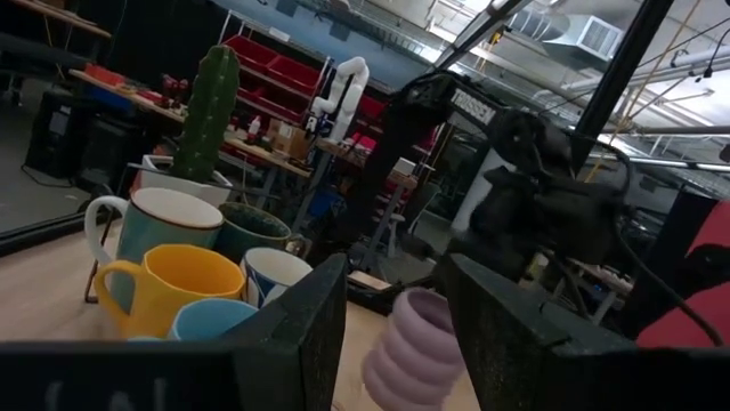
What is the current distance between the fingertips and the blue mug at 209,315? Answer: ~248 mm.
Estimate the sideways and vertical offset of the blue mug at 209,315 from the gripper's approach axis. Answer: Left: 141 mm; down: 130 mm.
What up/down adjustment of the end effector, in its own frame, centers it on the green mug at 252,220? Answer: Down: 132 mm.
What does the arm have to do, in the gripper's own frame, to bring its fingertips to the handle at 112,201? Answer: Left: 288 mm; down: 72 mm; forward: 278 mm.
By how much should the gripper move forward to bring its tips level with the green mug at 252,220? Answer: ~371 mm.
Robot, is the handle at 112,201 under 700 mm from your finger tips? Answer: Yes.
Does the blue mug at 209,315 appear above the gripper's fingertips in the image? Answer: No.
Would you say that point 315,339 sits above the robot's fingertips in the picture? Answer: No.
